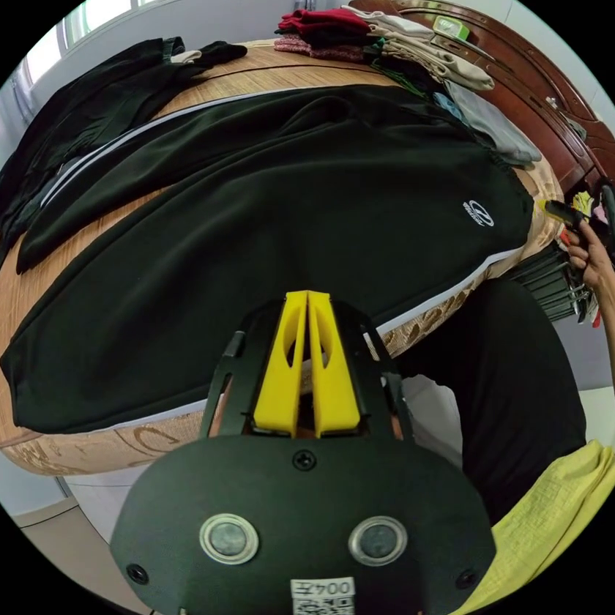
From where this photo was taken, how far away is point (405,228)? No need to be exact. 21 cm
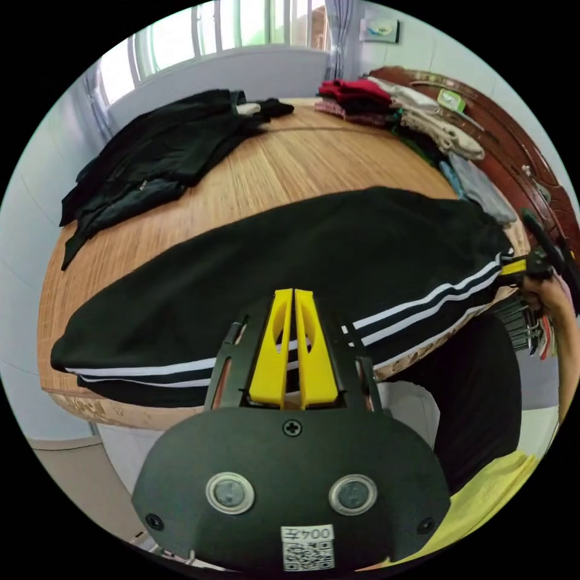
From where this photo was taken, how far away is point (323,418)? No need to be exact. 5 cm
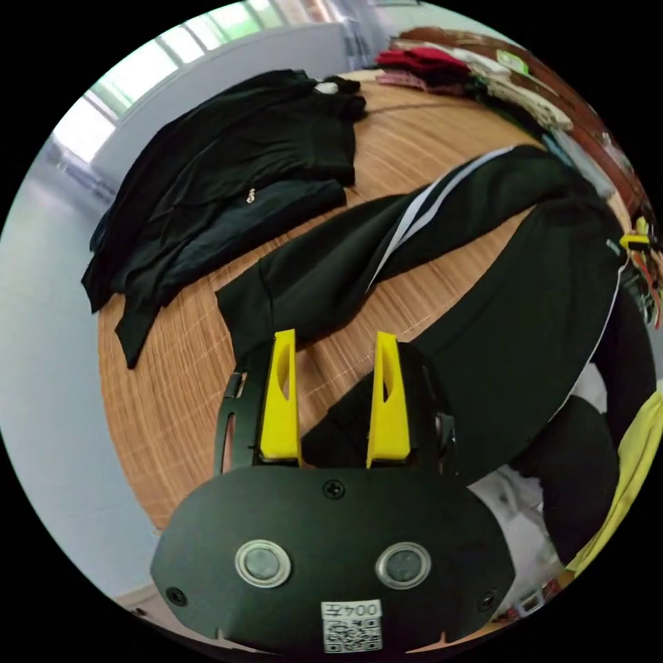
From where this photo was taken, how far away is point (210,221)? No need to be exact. 30 cm
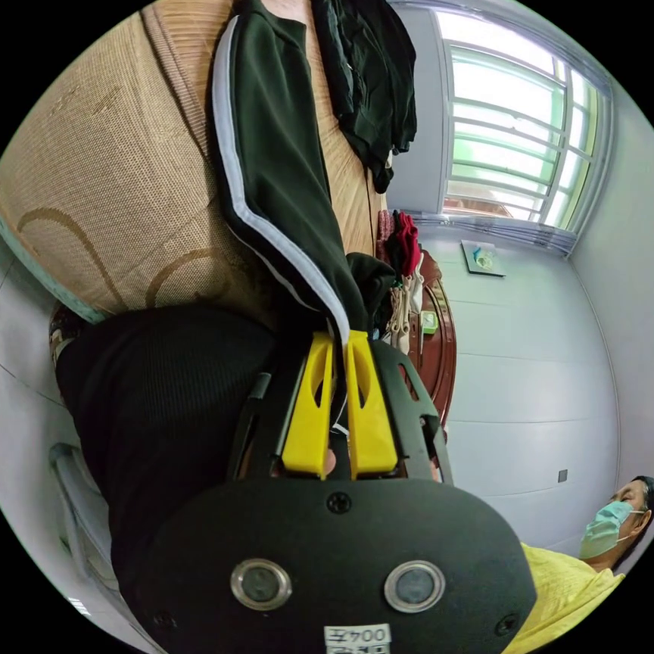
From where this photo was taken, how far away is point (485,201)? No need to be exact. 213 cm
